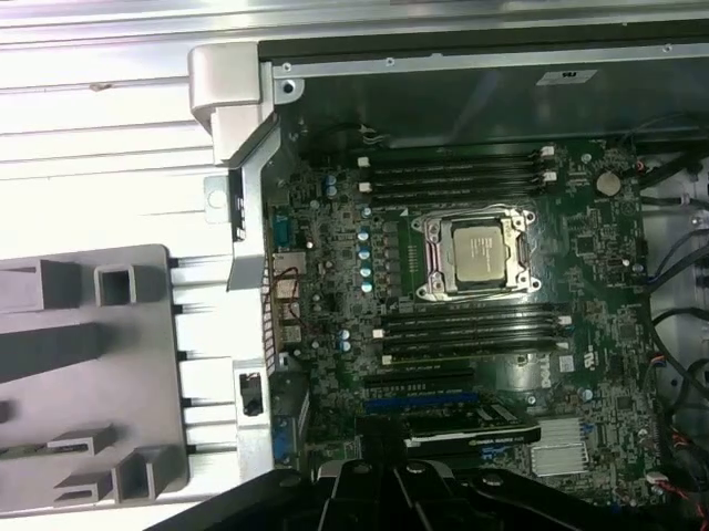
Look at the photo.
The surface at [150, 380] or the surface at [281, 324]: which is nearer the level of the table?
the surface at [150, 380]
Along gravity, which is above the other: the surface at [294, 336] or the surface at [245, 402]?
the surface at [245, 402]
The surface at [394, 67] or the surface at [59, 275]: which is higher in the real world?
the surface at [394, 67]
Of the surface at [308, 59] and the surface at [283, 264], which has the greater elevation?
the surface at [308, 59]
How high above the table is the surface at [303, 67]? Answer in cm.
16 cm
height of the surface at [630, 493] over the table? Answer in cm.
0 cm
